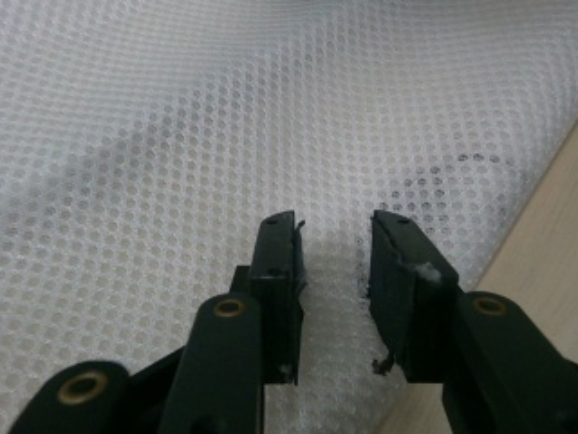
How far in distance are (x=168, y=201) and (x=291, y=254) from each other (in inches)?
2.83

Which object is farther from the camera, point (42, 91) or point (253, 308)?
point (42, 91)

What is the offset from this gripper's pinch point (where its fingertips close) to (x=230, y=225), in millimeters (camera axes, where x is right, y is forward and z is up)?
(-32, 12, 5)

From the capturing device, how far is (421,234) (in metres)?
0.085

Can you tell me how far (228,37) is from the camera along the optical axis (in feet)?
0.569

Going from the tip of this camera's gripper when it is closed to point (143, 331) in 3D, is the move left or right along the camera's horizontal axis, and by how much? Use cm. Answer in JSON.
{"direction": "left", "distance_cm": 5.2}

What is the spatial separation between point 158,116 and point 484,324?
132 mm

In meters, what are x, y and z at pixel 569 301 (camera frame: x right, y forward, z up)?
(0.091, 0.122, -0.027)

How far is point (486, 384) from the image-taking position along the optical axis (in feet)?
0.178

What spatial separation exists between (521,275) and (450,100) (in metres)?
0.073

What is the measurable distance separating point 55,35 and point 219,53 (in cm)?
6.8

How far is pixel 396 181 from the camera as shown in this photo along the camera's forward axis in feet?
0.430

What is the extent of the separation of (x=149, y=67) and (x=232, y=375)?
0.147m

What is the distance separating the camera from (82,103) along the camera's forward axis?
0.508ft

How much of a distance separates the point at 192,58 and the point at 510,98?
0.129m

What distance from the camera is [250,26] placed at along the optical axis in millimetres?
176

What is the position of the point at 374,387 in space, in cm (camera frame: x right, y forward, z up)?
(2.1, 9.5, -4.2)

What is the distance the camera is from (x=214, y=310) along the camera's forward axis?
6.8 cm

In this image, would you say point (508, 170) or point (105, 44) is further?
point (105, 44)

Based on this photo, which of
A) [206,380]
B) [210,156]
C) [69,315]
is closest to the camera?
[206,380]

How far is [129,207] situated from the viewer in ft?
0.451

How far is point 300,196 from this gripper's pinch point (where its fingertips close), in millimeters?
23

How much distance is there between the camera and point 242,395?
0.168ft

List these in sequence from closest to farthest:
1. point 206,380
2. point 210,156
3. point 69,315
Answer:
point 206,380 → point 69,315 → point 210,156

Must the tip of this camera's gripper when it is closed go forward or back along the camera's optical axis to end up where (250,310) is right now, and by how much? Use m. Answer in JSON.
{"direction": "back", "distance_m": 0.045}

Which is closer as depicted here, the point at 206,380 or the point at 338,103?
the point at 206,380

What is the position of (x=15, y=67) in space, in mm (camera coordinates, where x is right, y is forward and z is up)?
(-108, 157, 59)
